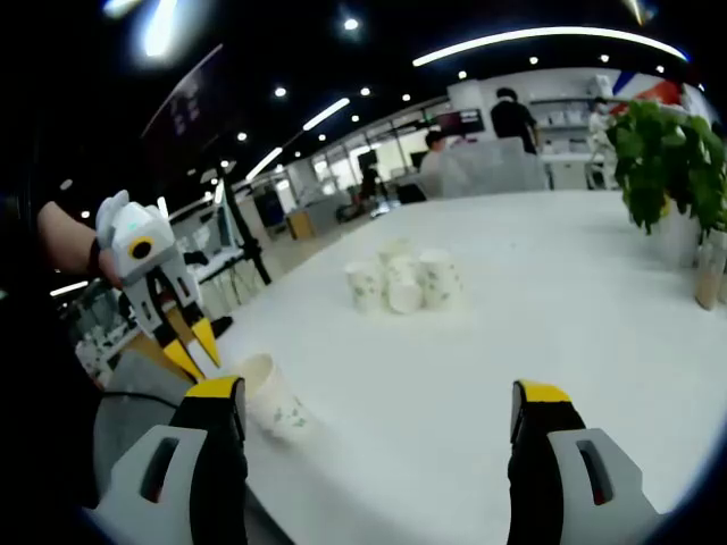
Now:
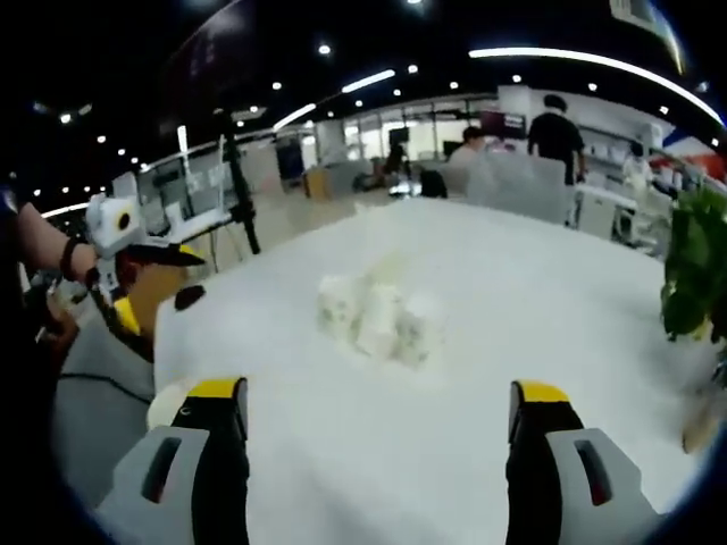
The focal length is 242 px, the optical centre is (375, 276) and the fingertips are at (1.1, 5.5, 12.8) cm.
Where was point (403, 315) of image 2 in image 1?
[420, 268]
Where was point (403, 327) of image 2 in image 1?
[423, 278]
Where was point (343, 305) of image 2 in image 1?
[371, 280]
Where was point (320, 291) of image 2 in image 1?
[349, 272]
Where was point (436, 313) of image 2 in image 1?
[446, 257]
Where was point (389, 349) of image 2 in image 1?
[416, 301]
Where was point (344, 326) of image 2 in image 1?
[375, 296]
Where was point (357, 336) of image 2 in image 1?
[388, 301]
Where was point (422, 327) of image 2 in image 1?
[437, 269]
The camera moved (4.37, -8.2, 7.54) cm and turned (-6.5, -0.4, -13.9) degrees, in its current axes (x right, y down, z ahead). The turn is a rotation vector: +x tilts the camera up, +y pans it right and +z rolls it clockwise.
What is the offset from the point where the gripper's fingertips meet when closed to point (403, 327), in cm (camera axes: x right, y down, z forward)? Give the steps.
In image 1: (423, 278)
Lens distortion: small
Without the rotation = (423, 278) rotated by (6.5, 0.4, 13.9) degrees = (426, 262)
Shift in y = 262 − 327 = -65 px
Pixels from centre = 262 − 276 = -14 px
Depth = (focal length × move down − pixels from centre × move ahead) ÷ shift = (242 × (-8.2) − (-14) × 7.54) ÷ (-65) = (-1984.4 − (-105.56)) ÷ (-65) = -1878.84 ÷ (-65) = 28.9 cm
Right of the camera = (x − centre x) × depth ÷ focal length = (403 − 375) × 28.9 ÷ 242 = 3.3 cm
Down from the camera = (y − centre y) × depth ÷ focal length = (327 − 276) × 28.9 ÷ 242 = 6.1 cm
From the fingertips = (right, down, depth) − fingertips = (3.3, 6.1, 28.9) − (1.1, 5.5, 12.8) = (2.2, 0.6, 16.1) cm
Is that point where the fingertips would close? no
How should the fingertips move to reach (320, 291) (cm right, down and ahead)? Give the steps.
In image 1: (349, 272)
Lens distortion: small
Without the rotation = (349, 272) rotated by (6.5, 0.4, 13.9) degrees = (356, 239)
Shift in y = 239 − 291 = -52 px
Pixels from centre = 239 − 276 = -37 px
Depth = (focal length × move down − pixels from centre × move ahead) ÷ shift = (242 × (-8.2) − (-37) × 7.54) ÷ (-52) = (-1984.4 − (-278.98)) ÷ (-52) = -1705.42 ÷ (-52) = 32.8 cm
Right of the camera ≈ -7.6 cm
Down from the camera ≈ 2.0 cm
From the fingertips = (right, down, depth) − fingertips = (-7.6, 2.0, 32.8) − (1.1, 5.5, 12.8) = (-8.7, -3.5, 20.0) cm
Is that point where the fingertips would close? no
